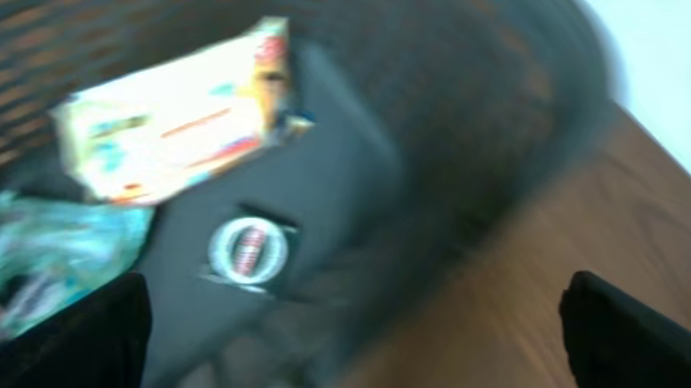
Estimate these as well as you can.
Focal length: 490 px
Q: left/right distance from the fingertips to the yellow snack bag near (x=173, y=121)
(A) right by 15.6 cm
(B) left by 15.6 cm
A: (B)
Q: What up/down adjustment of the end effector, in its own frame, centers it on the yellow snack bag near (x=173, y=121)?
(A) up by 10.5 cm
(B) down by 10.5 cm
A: (B)
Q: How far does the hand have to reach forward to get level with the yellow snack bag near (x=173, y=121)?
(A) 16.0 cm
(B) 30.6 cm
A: (B)
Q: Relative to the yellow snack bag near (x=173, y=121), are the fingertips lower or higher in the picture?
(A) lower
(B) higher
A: (A)
